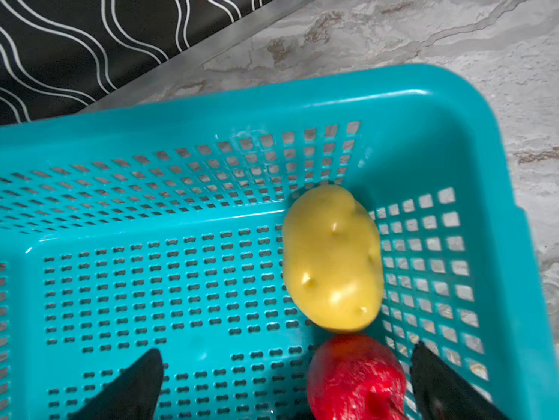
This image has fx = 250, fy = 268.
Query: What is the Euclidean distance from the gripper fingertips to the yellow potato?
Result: 2.6in.
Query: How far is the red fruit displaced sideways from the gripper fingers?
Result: 1.6in to the right.
